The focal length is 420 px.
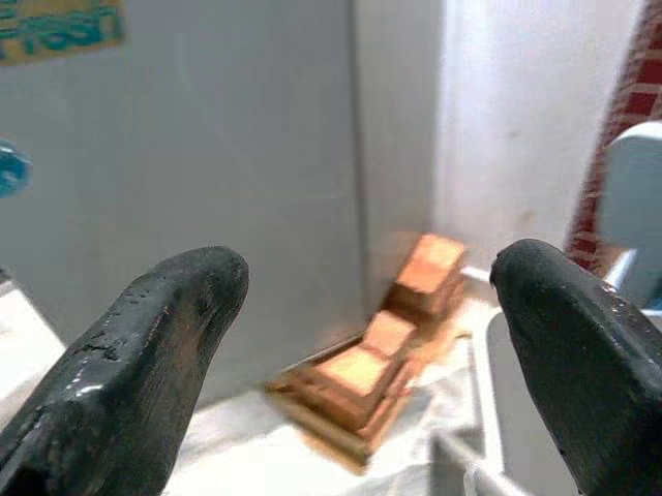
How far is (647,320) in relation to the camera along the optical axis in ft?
0.22

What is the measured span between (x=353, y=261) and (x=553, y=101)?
487mm

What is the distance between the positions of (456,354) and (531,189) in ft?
1.40

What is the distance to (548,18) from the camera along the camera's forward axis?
2.304 feet

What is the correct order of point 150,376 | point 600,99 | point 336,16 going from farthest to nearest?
point 600,99, point 336,16, point 150,376

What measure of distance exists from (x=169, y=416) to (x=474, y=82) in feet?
2.97

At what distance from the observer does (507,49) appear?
0.77 meters

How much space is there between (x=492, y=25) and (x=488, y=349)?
1.942 ft

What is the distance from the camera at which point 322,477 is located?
81.8 cm

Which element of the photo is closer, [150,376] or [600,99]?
[150,376]

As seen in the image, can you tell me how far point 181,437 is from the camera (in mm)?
75

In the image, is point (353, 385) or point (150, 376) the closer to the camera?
point (150, 376)

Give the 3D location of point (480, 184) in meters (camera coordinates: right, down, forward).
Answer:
(0.344, -0.136, 0.956)

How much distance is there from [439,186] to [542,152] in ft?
0.83

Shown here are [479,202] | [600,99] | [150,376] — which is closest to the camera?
[150,376]

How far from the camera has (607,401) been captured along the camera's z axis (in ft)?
0.21

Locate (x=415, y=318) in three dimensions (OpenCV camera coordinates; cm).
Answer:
(20.2, 18.2, 99.9)

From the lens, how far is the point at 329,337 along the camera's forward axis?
0.81 m

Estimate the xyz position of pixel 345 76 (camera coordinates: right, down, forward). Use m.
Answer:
(0.018, -0.210, 0.522)

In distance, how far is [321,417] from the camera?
0.86 metres

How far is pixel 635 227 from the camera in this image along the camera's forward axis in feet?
1.84

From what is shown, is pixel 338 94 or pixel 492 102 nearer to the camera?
pixel 338 94
